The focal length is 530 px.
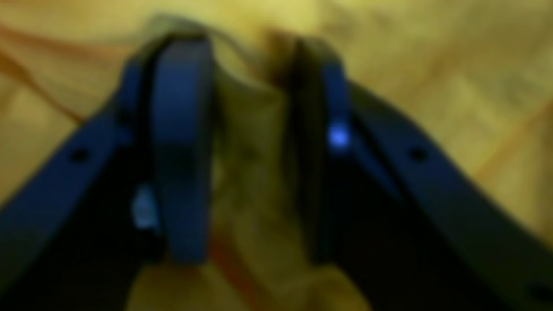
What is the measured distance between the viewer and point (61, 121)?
118mm

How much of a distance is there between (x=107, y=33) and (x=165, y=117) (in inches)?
1.50

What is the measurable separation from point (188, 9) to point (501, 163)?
0.239 ft

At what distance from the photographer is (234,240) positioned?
0.112m

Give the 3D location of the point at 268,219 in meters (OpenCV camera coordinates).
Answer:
(-0.002, 0.013, 0.112)

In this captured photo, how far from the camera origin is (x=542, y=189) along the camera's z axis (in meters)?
0.113

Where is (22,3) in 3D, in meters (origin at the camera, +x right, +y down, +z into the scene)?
(-0.057, -0.034, 0.113)

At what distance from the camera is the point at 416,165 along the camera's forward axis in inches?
3.16

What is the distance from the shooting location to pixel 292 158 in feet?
0.363

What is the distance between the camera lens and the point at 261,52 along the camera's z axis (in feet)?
0.369

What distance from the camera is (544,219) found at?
0.113 m

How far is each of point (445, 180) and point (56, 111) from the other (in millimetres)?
85

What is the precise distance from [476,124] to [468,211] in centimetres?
4.0

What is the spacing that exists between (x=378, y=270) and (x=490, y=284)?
28 mm

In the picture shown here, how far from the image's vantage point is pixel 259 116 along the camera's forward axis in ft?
0.359

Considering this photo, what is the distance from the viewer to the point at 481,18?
109 millimetres

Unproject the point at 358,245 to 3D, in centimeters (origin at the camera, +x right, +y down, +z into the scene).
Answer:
(1.4, 1.5, 9.3)
